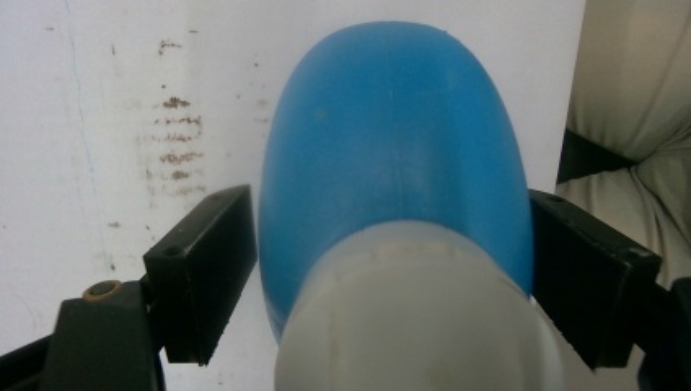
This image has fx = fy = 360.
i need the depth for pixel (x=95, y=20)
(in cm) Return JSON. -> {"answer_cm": 21.0}
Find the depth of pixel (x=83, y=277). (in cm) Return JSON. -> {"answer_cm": 24.9}
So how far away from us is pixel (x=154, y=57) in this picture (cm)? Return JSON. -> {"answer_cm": 21.3}
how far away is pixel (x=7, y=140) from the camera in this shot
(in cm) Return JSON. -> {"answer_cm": 22.9}
